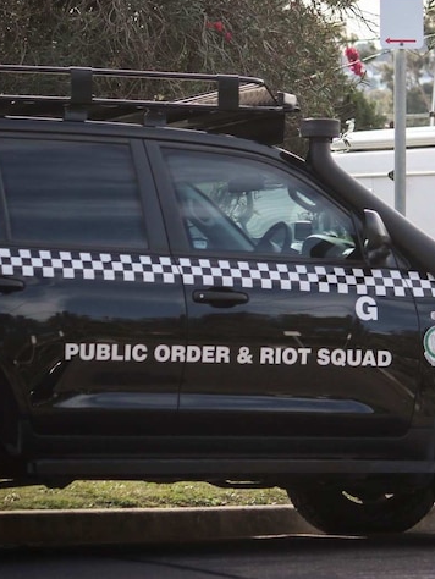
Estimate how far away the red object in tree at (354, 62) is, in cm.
2071.1
